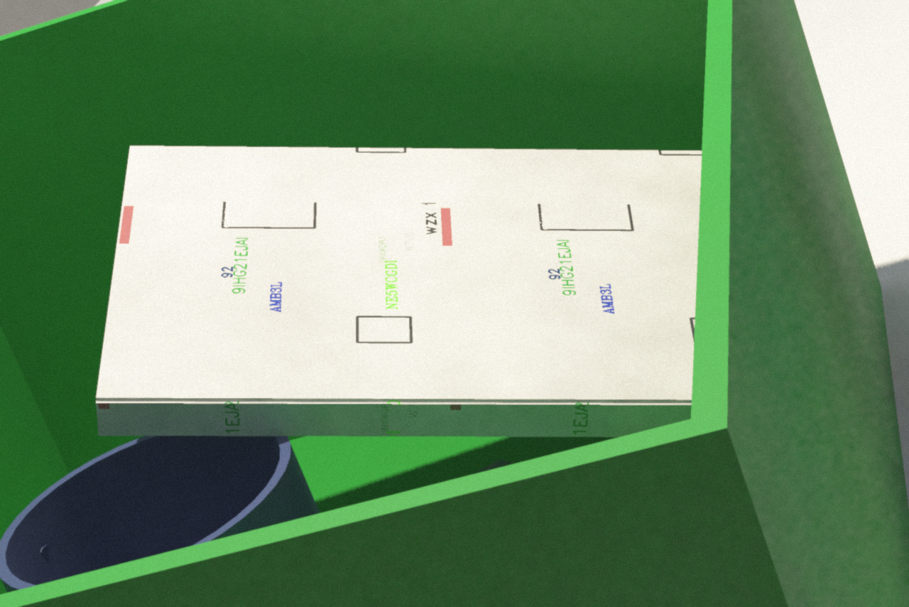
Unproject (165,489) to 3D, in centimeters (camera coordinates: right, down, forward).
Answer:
(-8.2, 5.3, 66.8)

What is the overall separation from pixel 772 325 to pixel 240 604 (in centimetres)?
12.6

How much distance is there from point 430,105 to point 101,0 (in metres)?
0.851

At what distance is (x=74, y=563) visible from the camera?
65.8 cm

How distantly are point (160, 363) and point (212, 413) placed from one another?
0.022 meters

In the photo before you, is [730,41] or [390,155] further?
[390,155]

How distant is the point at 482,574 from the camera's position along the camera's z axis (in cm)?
37.4

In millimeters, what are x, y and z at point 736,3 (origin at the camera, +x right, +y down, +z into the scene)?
(66, -70, 551)

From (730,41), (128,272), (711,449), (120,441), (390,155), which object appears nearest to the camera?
(711,449)

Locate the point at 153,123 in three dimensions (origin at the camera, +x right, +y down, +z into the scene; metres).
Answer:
(-0.100, -0.060, 0.777)

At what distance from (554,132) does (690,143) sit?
44mm

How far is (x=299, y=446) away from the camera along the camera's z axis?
2.680 feet

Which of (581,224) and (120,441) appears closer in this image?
(581,224)

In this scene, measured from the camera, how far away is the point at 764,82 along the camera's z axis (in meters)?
0.568

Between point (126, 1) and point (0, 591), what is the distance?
197mm

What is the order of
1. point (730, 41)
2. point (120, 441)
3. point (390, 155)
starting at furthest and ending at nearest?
point (120, 441) > point (390, 155) > point (730, 41)

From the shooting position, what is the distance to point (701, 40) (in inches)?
29.28

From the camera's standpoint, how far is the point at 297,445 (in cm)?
81.8

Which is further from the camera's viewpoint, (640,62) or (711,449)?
(640,62)

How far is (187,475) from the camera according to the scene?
66.7cm

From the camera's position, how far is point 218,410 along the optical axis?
0.625 m

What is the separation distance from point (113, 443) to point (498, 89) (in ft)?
0.639

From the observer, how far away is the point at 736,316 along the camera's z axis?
40.3 cm
